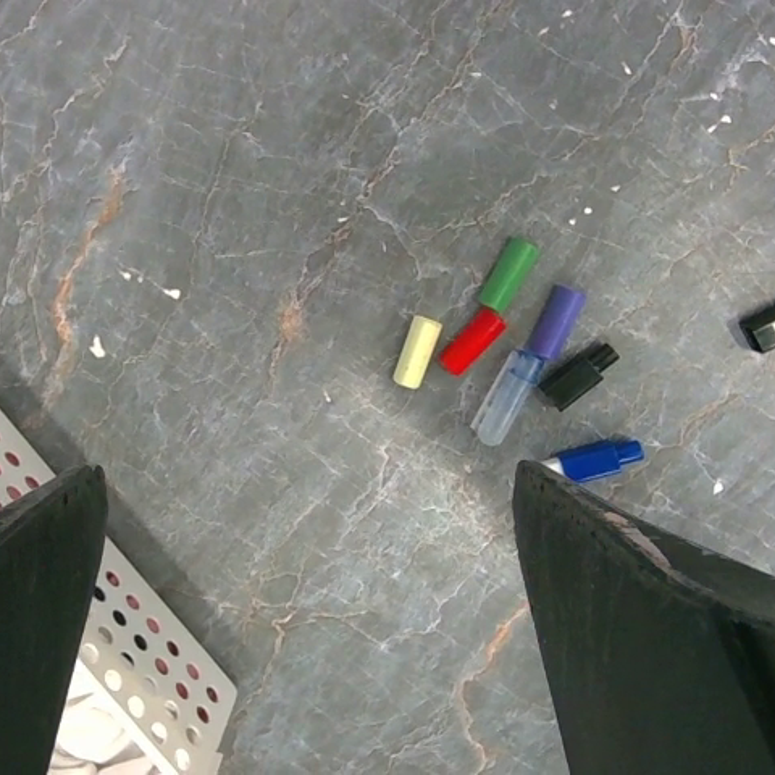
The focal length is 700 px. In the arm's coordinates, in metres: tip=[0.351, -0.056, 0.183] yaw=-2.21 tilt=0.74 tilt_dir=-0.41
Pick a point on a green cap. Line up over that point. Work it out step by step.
Green cap: pixel (517, 262)
Spot straight below the gripper: (386, 369)
Error right in the picture ≈ 0.055 m
Error up in the picture ≈ 0.047 m
Picture right, in the arm's axes = (cos(yaw), sin(yaw)) = (cos(-2.21), sin(-2.21)) = (-0.597, -0.803)
Picture up, in the arm's axes = (-sin(yaw), cos(yaw)) = (0.803, -0.597)
Move = error right × picture right + error up × picture up = 0.055 × (-0.597, -0.803) + 0.047 × (0.803, -0.597) = (0.005, -0.072) m
New position = tip + move = (0.351, -0.056) + (0.005, -0.072) = (0.356, -0.128) m
Distance to move = √(0.005² + (-0.072)²) = 0.072 m
Lined up before moving (within 0.02 m)? 0.072 ≥ 0.02, so no
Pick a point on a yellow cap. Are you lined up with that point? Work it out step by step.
Yellow cap: pixel (422, 339)
Spot straight below the gripper: (386, 369)
Error right in the picture ≈ 0.017 m
Error up in the picture ≈ 0.014 m
Picture right, in the arm's axes = (cos(yaw), sin(yaw)) = (cos(-2.21), sin(-2.21)) = (-0.597, -0.803)
Picture up, in the arm's axes = (-sin(yaw), cos(yaw)) = (0.803, -0.597)
Move = error right × picture right + error up × picture up = 0.017 × (-0.597, -0.803) + 0.014 × (0.803, -0.597) = (0.001, -0.022) m
New position = tip + move = (0.351, -0.056) + (0.001, -0.022) = (0.352, -0.078) m
Distance to move = √(0.001² + (-0.022)²) = 0.022 m
Lined up (within 0.02 m)? 0.022 ≥ 0.02, so no
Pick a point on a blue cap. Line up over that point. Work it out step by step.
Blue cap: pixel (593, 460)
Spot straight below the gripper: (386, 369)
Error right in the picture ≈ 0.090 m
Error up in the picture ≈ -0.036 m
Picture right, in the arm's axes = (cos(yaw), sin(yaw)) = (cos(-2.21), sin(-2.21)) = (-0.597, -0.803)
Picture up, in the arm's axes = (-sin(yaw), cos(yaw)) = (0.803, -0.597)
Move = error right × picture right + error up × picture up = 0.090 × (-0.597, -0.803) + (-0.036) × (0.803, -0.597) = (-0.083, -0.051) m
New position = tip + move = (0.351, -0.056) + (-0.083, -0.051) = (0.268, -0.107) m
Distance to move = √((-0.083)² + (-0.051)²) = 0.097 m
Lined up before moving (within 0.02 m)? 0.097 ≥ 0.02, so no
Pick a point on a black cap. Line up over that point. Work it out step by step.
Black cap: pixel (569, 383)
Spot straight below the gripper: (386, 369)
Error right in the picture ≈ 0.079 m
Error up in the picture ≈ -0.004 m
Picture right, in the arm's axes = (cos(yaw), sin(yaw)) = (cos(-2.21), sin(-2.21)) = (-0.597, -0.803)
Picture up, in the arm's axes = (-sin(yaw), cos(yaw)) = (0.803, -0.597)
Move = error right × picture right + error up × picture up = 0.079 × (-0.597, -0.803) + (-0.004) × (0.803, -0.597) = (-0.050, -0.061) m
New position = tip + move = (0.351, -0.056) + (-0.050, -0.061) = (0.301, -0.117) m
Distance to move = √((-0.050)² + (-0.061)²) = 0.079 m
Lined up before moving (within 0.02 m)? 0.079 ≥ 0.02, so no
